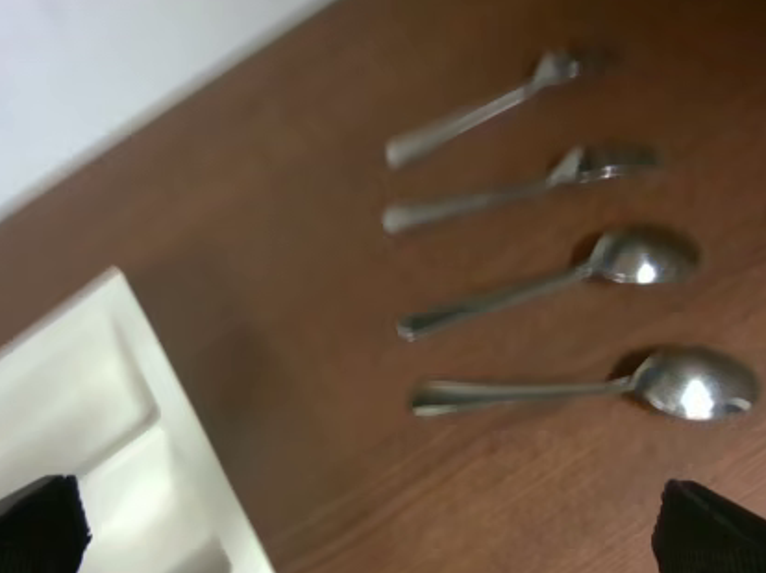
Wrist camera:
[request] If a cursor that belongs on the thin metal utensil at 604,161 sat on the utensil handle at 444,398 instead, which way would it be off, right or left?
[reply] Left
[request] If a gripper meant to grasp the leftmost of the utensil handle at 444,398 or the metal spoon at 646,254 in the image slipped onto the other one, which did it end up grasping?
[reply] The metal spoon
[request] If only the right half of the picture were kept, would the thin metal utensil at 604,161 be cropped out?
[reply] No
